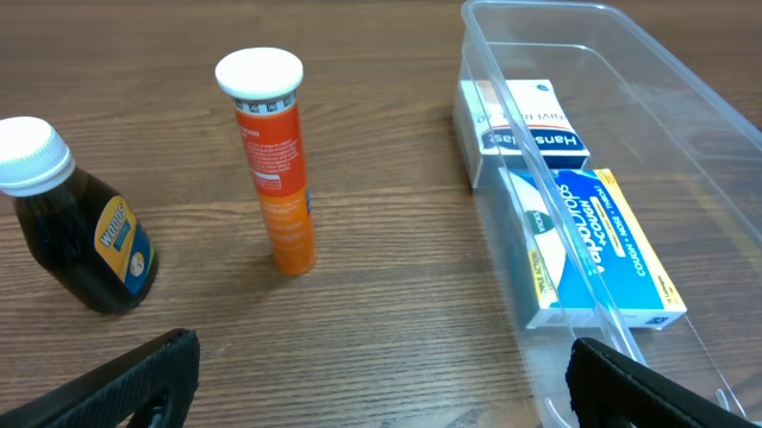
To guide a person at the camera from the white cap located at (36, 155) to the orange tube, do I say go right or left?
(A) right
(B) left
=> A
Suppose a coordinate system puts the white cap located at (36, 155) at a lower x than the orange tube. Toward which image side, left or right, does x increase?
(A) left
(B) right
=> B
